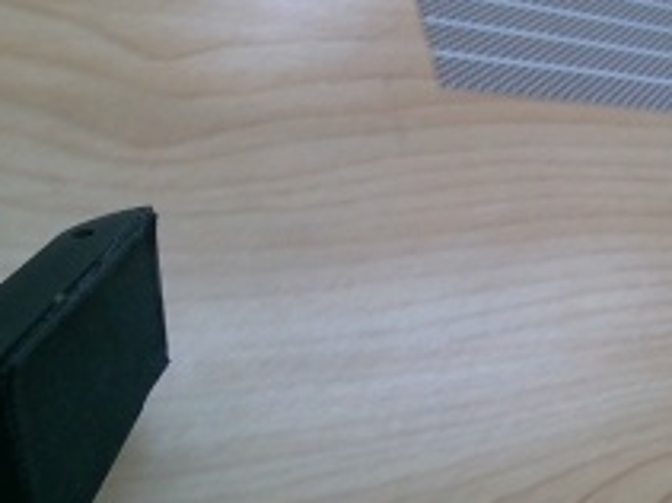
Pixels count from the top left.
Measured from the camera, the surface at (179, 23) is 164mm away.
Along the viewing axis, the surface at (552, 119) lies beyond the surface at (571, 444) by 46mm.
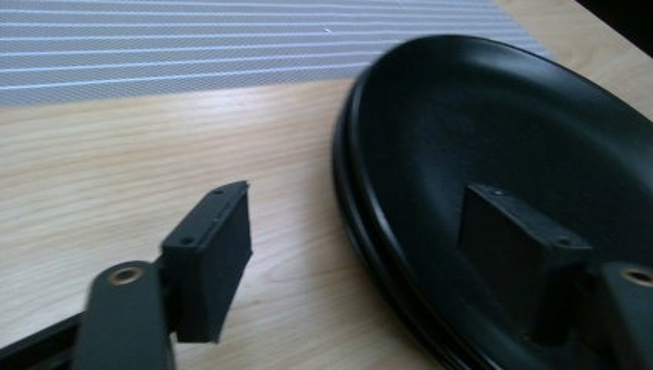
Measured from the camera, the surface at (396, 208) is 151mm away.
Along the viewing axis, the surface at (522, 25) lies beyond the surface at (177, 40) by 161mm.
